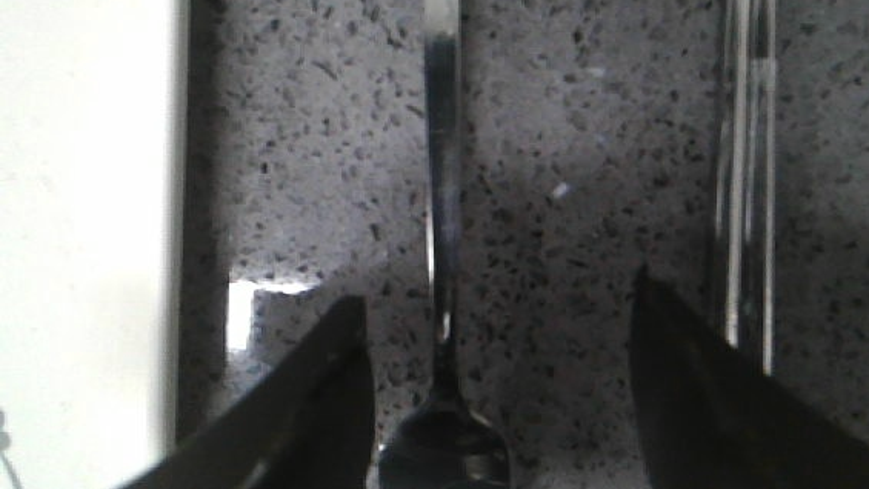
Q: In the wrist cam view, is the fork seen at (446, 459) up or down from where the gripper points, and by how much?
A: Down 1.1 inches.
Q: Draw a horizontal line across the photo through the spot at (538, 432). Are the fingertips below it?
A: No.
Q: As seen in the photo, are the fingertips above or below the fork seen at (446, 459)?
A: Above.
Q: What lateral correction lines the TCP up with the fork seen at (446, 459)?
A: Left 0.4 inches.
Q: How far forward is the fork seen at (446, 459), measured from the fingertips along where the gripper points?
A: 0.3 inches.
